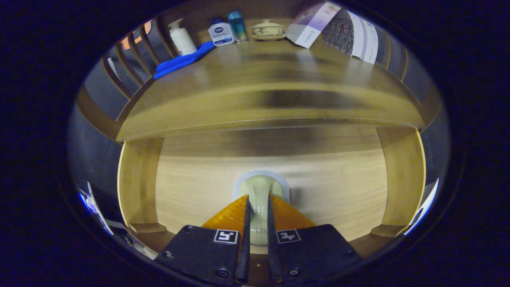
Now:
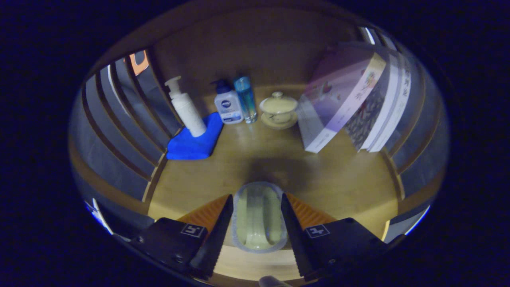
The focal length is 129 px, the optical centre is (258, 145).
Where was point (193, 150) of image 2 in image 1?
[181, 61]
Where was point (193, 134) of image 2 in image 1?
[184, 54]
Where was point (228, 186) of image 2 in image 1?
[211, 69]
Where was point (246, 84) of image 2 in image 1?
[238, 15]
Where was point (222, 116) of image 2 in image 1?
[214, 40]
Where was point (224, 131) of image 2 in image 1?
[215, 50]
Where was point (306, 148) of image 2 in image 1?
[296, 42]
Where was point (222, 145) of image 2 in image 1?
[212, 55]
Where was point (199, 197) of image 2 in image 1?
[176, 87]
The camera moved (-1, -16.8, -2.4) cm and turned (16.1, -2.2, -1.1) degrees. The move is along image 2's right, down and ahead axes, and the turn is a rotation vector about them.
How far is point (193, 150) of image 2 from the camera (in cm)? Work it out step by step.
Same point in image 1: (181, 61)
Lens distortion: too large to triangulate
Estimated depth ≈ 26.0 cm
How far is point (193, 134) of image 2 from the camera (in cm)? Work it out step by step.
Same point in image 1: (184, 54)
Lens distortion: too large to triangulate
Estimated depth ≈ 29.2 cm
